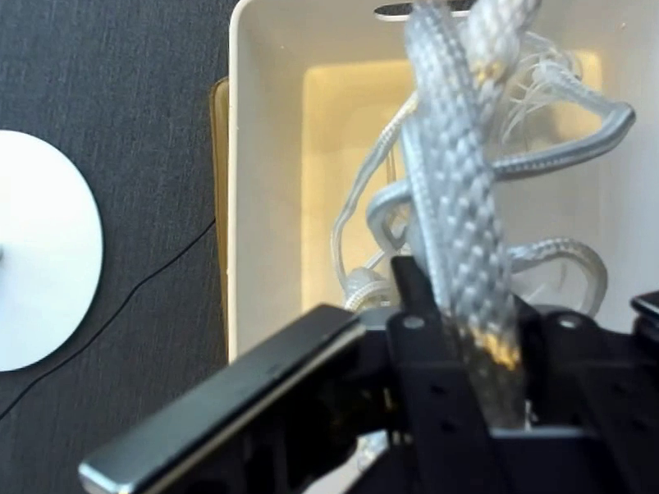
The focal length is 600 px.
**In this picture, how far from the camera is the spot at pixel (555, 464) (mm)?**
Around 90mm.

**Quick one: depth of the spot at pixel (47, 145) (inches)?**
Around 57.7in.

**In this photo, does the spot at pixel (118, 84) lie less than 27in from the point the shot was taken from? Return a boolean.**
False

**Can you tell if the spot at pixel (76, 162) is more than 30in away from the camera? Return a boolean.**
True

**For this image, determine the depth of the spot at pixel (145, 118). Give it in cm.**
Around 143.3cm.

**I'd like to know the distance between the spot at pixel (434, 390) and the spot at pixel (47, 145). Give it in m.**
Around 1.557m.

